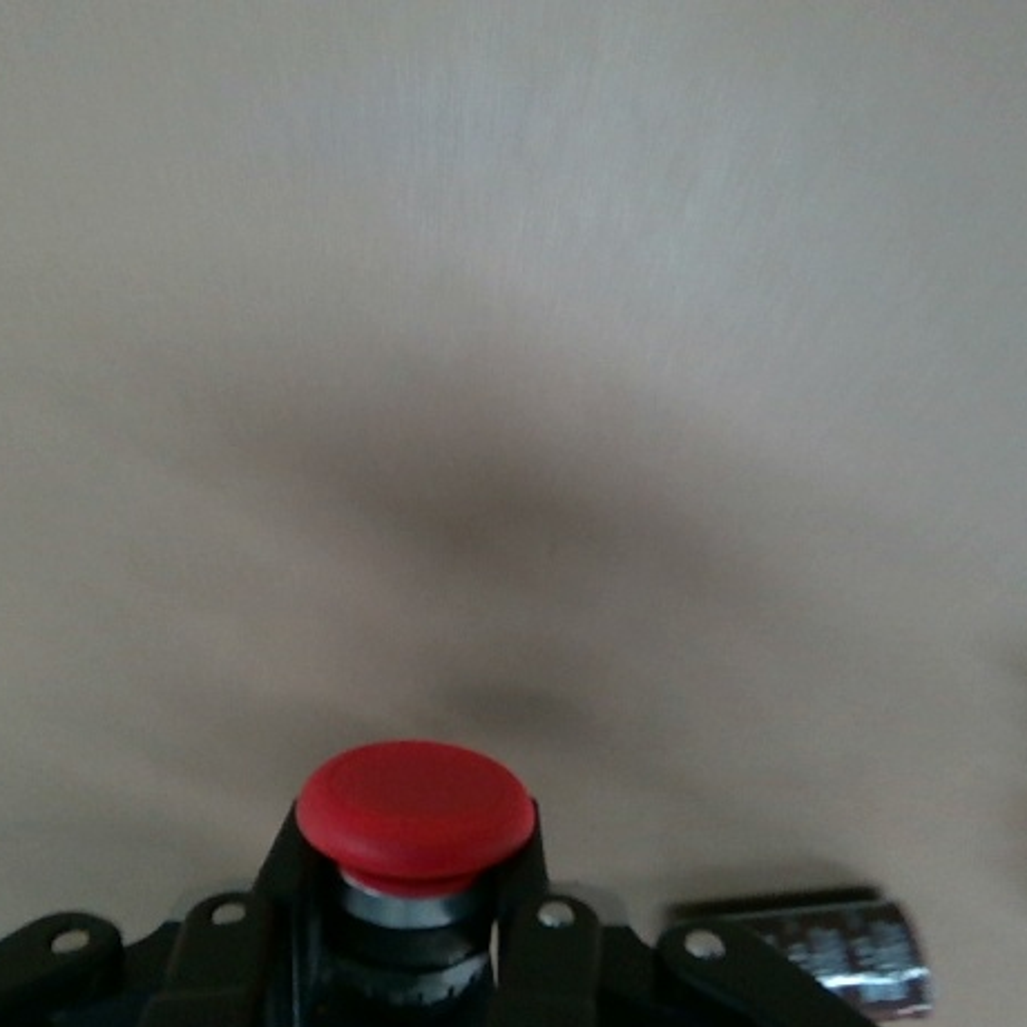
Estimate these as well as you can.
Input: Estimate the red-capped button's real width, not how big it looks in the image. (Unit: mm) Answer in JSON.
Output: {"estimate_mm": 38}
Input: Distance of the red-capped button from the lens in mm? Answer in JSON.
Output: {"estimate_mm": 133}
